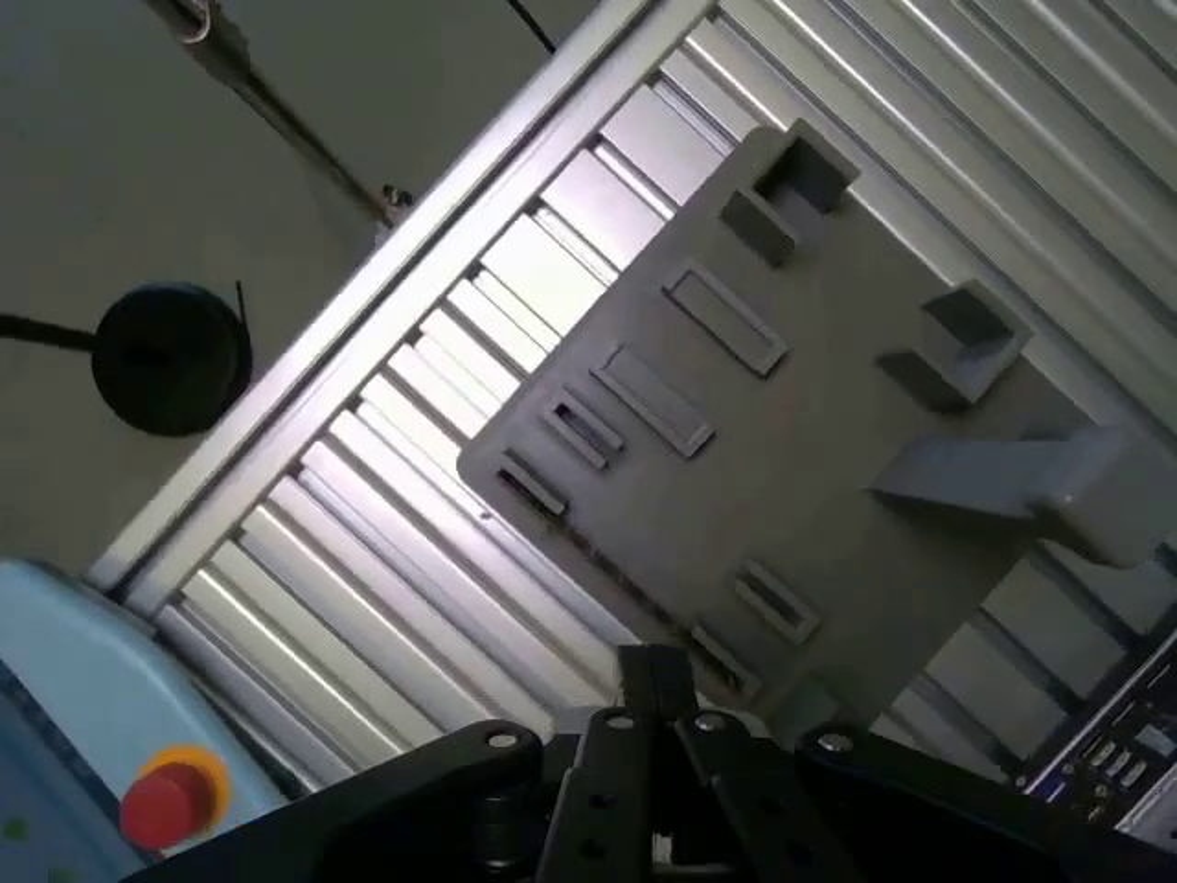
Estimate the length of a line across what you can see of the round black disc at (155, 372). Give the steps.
Real span ≈ 23.2 cm
Opposite edges: (116, 412), (224, 304)
Span in pixels = √((224 - 116)² + (412 - 304)²) = 153 px
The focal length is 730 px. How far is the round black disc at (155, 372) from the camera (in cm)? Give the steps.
Depth = focal length × real span / span in pixels = 730 × 23.2 / 153 = 110.7 cm
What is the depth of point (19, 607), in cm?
29.1
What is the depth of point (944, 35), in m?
0.323
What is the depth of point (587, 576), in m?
0.319
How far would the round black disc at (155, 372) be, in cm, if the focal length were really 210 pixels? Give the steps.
Depth = focal length × real span / span in pixels = 210 × 23.2 / 153 = 31.8 cm
